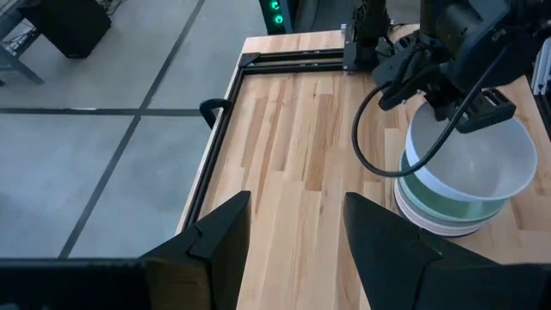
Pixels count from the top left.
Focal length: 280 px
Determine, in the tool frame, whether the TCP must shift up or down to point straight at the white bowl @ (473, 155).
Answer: down
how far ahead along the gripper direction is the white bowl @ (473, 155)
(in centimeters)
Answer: about 26.8 cm
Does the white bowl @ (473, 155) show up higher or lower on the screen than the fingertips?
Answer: higher
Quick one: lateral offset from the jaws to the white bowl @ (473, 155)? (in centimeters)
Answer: 26.2 cm to the right
